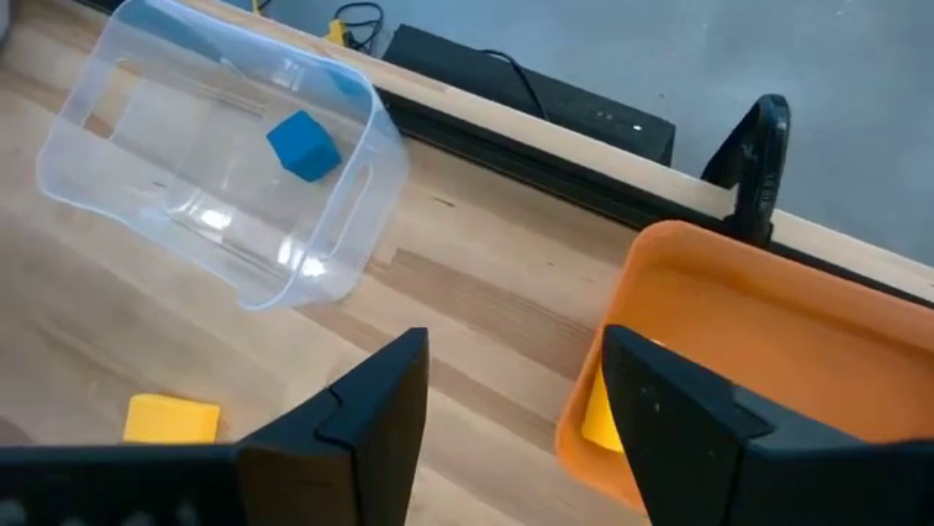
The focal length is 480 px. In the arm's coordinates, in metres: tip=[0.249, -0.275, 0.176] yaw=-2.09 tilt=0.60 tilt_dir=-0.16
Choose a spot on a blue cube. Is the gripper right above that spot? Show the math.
Blue cube: pixel (304, 143)
Going straight down, the gripper lands at: (566, 354)
Offset right in the picture: about -0.161 m
Offset up in the picture: about 0.133 m
Picture right, in the arm's axes = (cos(yaw), sin(yaw)) = (cos(-2.09), sin(-2.09)) = (-0.496, -0.868)
Picture up, in the arm's axes = (-sin(yaw), cos(yaw)) = (0.868, -0.496)
Move = offset right * picture right + offset up * picture up = -0.161 * (-0.496, -0.868) + 0.133 * (0.868, -0.496) = (0.195, 0.074) m
Goal = tip + move = (0.249, -0.275) + (0.195, 0.074) = (0.444, -0.201) m
Distance to move = sqrt(0.195^2 + 0.074^2) = 0.209 m
Lined up (within 0.02 m)? 0.209 >= 0.02, so no
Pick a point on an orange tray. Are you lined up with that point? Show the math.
Orange tray: pixel (759, 351)
Going straight down, the gripper lands at: (566, 354)
Offset right in the picture: about 0.107 m
Offset up in the picture: about 0.002 m
Picture right, in the arm's axes = (cos(yaw), sin(yaw)) = (cos(-2.09), sin(-2.09)) = (-0.496, -0.868)
Picture up, in the arm's axes = (-sin(yaw), cos(yaw)) = (0.868, -0.496)
Move = offset right * picture right + offset up * picture up = 0.107 * (-0.496, -0.868) + 0.002 * (0.868, -0.496) = (-0.051, -0.094) m
Goal = tip + move = (0.249, -0.275) + (-0.051, -0.094) = (0.198, -0.369) m
Distance to move = sqrt((-0.051)^2 + (-0.094)^2) = 0.107 m
Lined up (within 0.02 m)? 0.107 >= 0.02, so no
